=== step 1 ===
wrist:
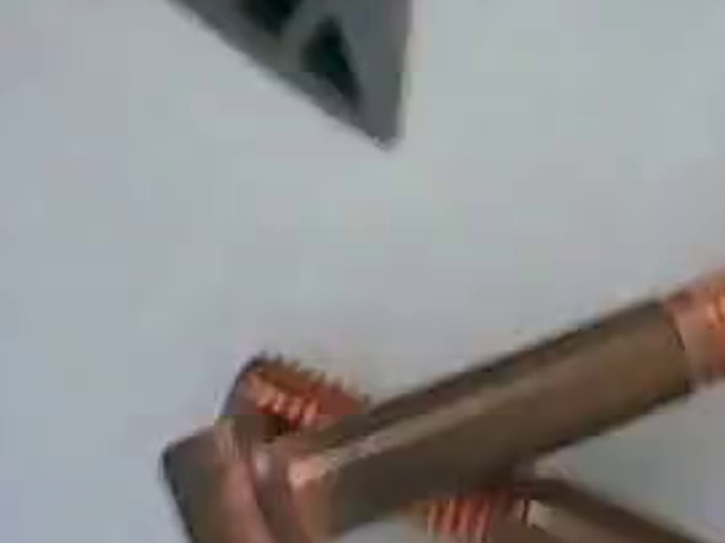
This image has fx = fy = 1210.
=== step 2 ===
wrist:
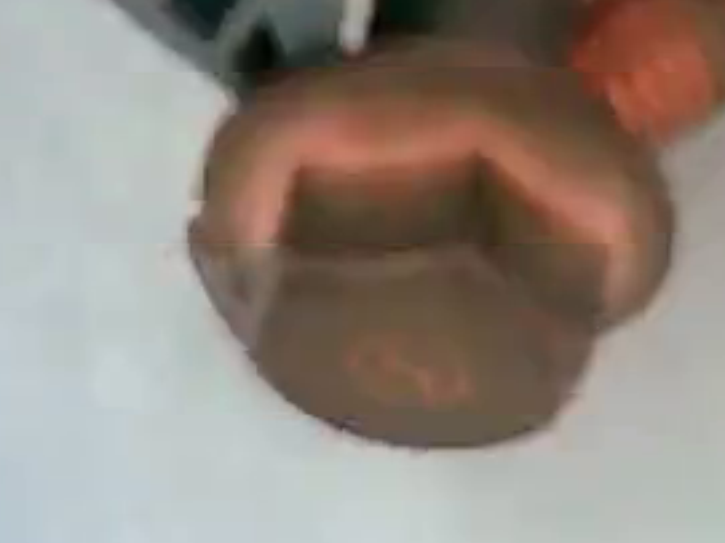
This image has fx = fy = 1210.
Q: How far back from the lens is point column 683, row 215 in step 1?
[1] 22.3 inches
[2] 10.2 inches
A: 2
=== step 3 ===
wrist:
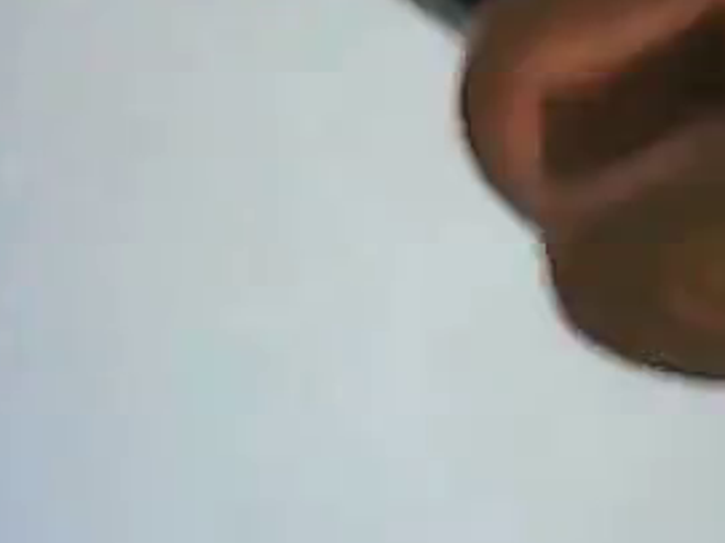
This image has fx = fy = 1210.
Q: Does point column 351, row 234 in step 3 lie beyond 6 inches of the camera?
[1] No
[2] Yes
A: 2
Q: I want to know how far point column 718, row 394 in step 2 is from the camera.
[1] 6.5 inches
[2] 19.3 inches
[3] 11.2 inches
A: 1
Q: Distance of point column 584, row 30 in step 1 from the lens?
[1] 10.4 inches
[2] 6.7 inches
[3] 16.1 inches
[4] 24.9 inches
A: 1
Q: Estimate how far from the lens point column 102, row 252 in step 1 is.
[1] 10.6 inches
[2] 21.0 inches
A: 1
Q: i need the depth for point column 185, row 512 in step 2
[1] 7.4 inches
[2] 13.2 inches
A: 1
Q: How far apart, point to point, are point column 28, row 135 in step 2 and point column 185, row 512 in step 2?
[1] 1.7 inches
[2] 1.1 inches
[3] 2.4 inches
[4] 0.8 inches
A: 3
